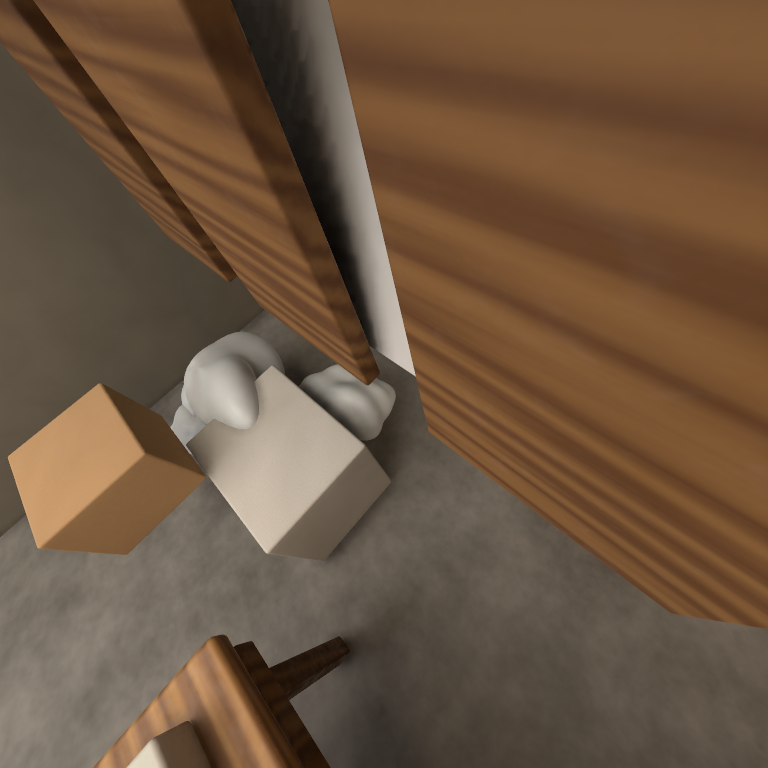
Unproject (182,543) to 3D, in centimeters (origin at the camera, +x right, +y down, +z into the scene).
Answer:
(-86.0, 68.0, 145.0)

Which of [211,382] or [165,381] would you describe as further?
[165,381]

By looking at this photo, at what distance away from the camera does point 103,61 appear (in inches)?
13.25

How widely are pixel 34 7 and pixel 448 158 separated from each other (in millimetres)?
661

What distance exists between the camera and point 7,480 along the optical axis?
1.54 m

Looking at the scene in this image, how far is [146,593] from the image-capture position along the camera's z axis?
1377 mm

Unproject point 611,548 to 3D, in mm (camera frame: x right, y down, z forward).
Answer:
(231, 167, 345)

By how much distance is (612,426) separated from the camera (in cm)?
20.1

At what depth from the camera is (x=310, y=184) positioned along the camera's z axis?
15.19 inches

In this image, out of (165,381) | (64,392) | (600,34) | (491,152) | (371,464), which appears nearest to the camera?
(600,34)

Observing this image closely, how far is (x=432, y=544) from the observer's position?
4.127ft

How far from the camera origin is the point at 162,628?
4.266ft

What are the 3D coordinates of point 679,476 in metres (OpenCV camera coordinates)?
(0.167, 0.052, 0.192)

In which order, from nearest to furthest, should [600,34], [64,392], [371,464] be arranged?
[600,34], [371,464], [64,392]

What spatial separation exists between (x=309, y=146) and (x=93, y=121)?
0.49 meters

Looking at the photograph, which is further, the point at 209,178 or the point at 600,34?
the point at 209,178

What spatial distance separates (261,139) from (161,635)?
1.71 metres

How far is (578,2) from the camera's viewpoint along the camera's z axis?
0.09 m

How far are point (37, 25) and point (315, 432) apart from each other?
0.91m

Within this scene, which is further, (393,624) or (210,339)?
(210,339)

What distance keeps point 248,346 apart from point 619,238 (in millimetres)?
1501

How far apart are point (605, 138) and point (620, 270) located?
47mm

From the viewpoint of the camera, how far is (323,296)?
39.9cm
